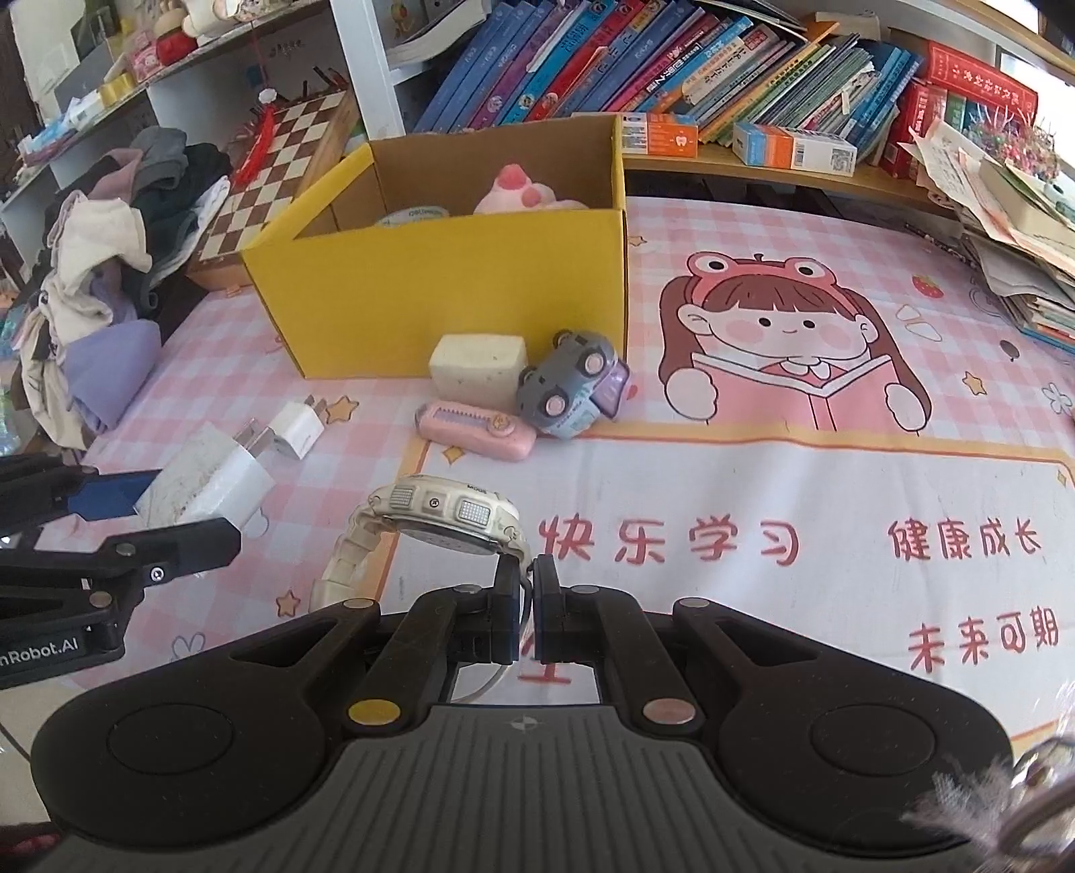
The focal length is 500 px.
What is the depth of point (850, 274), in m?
0.371
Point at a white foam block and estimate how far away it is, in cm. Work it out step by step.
Location: (471, 368)
Endpoints: (430, 361), (518, 375)
Apparent size = √((518 − 430)² + (375 − 361)²) = 89 px
Real size ≈ 5.4 cm
Depth = focal length × real size / apparent size = 500 × 5.4 / 89 = 30.3 cm
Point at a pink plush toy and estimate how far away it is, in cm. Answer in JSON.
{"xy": [512, 192], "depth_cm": 35.4}
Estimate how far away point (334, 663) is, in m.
0.068
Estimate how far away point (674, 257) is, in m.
0.404
